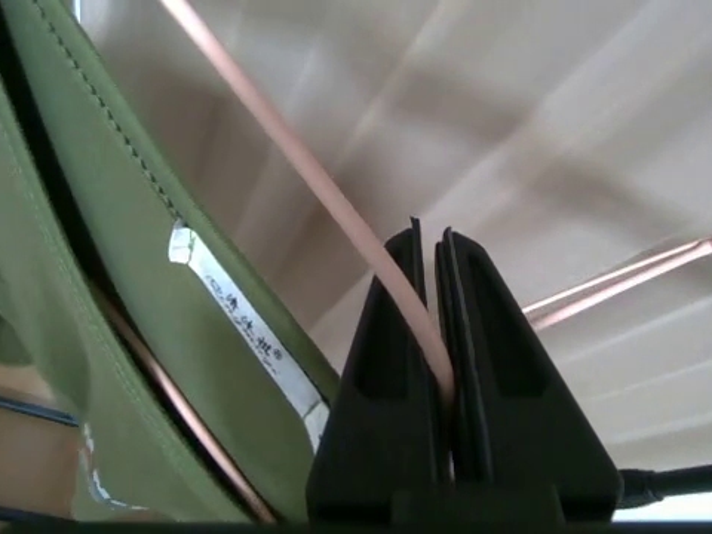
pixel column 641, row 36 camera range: 33.2 centimetres
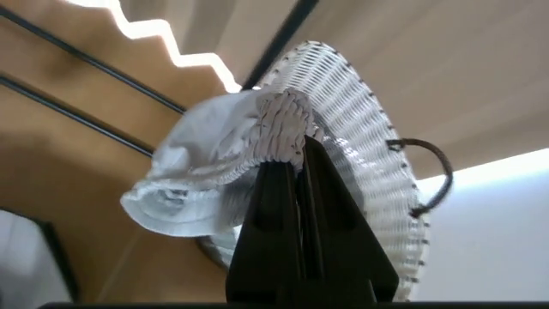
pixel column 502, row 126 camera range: 78.1 centimetres
